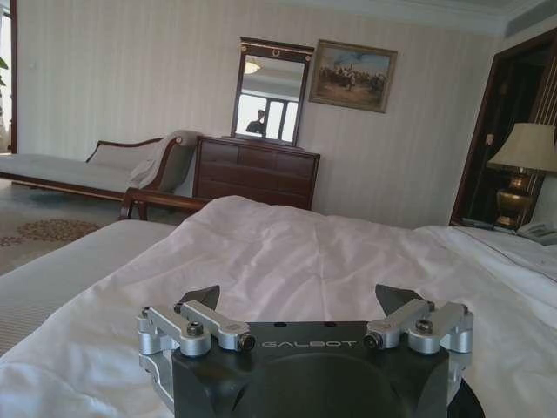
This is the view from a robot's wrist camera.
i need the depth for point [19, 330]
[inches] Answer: 31.1 inches.
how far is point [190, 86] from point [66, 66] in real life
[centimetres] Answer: Roughly 129.6 centimetres in a straight line.
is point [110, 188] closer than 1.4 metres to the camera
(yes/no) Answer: No.
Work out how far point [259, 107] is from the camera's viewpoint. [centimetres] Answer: Close to 350.1 centimetres.
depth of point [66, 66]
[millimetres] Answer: 3512 millimetres from the camera.
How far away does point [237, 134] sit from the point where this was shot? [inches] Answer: Its depth is about 139.7 inches.
